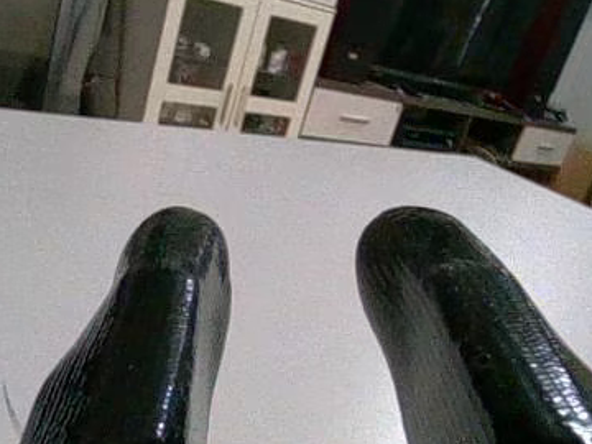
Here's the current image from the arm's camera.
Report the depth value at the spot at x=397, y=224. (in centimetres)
About 9.9cm.

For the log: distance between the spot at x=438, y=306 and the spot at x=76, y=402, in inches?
It comes to 1.6in.

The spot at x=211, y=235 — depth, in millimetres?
The spot at x=211, y=235 sits about 96mm away.

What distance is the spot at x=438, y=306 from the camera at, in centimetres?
Close to 7.8cm.

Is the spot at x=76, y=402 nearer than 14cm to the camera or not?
yes

